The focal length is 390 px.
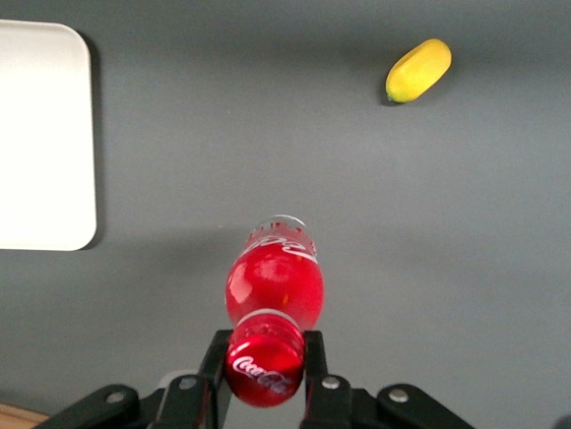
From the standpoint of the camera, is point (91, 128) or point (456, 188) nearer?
point (91, 128)

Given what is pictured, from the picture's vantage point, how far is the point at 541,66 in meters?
0.498

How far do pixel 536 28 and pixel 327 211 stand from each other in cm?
35.1

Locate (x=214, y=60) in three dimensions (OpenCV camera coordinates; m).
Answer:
(-0.085, -0.186, 0.473)

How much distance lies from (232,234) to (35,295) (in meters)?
0.270

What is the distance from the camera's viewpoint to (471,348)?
0.558 metres

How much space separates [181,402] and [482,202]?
516 millimetres

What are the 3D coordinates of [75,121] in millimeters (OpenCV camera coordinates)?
(-254, -113, 474)

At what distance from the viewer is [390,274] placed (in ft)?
1.745

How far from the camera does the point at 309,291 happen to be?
186 mm

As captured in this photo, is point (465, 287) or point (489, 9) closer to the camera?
point (489, 9)

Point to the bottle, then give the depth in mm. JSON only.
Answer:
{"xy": [273, 291], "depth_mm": 178}

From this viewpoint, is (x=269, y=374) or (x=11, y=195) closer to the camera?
(x=269, y=374)

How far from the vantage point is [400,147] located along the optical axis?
0.504 m

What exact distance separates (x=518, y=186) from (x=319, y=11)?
0.347 m

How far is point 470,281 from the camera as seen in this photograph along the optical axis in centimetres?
54.1

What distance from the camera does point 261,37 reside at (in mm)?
472

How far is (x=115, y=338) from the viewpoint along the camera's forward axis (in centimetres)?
52.4
